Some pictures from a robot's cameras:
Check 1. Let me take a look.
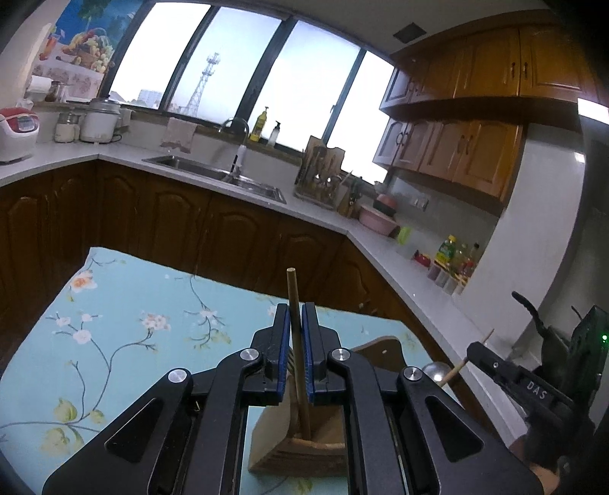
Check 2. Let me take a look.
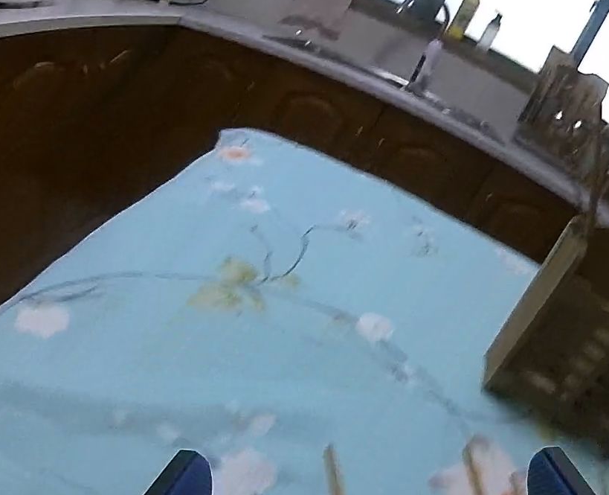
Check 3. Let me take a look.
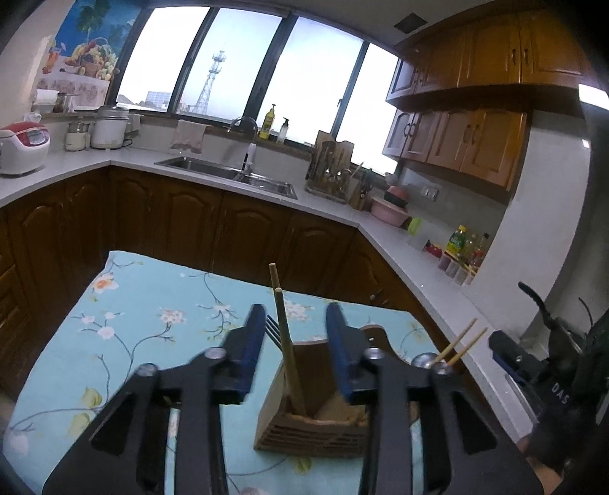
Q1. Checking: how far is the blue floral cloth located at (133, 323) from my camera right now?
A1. around 1.0ft

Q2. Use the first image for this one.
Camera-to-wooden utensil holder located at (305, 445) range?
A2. around 0.4ft

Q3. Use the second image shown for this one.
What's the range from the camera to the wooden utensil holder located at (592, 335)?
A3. around 0.9ft

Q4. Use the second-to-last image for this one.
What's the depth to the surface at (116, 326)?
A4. around 0.8ft

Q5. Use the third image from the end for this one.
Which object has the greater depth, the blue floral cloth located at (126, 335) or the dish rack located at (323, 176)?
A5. the dish rack

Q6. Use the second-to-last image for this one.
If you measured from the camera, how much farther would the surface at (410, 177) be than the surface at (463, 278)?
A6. around 2.8ft

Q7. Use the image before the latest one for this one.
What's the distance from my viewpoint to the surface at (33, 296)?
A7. around 0.8ft

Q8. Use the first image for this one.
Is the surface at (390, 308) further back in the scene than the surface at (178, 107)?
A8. no

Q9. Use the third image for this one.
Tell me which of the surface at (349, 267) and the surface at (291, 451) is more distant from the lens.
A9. the surface at (349, 267)

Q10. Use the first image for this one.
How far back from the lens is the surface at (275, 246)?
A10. around 3.9ft

